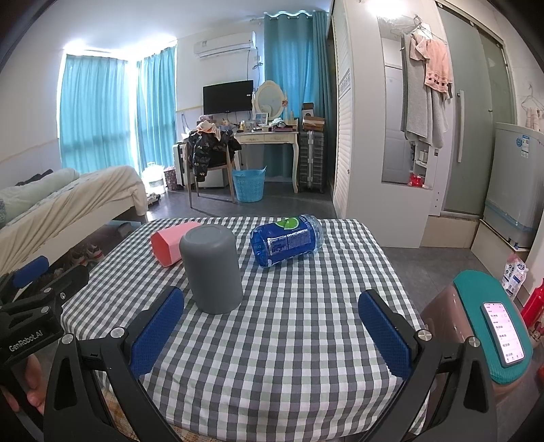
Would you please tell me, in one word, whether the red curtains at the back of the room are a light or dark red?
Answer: Turquoise
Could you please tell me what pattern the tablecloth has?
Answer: The tablecloth has a black and white checked pattern.
Which is farther from the spot the photo was taken from, the point at (342, 143) or the point at (310, 142)? Reply in plain English.
Answer: Checking the point at (342, 143) against the point at (310, 142), the farther from the camera turns out to be the point at (310, 142).
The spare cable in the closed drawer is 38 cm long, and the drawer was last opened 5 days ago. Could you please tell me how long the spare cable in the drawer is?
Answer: The spare cable is 38 cm long.
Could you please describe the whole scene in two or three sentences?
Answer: A black gripper reaches in from the bottom of the photo towards a cloth-covered table holding a pinkish-red object, a grey rounded object and a blue one. Behind it is a lived-in room with a bed on the left, a desk with a mirror and a screen on the wall near the back, and clothes hanging on the right. Long curtains hang at the back of the room.
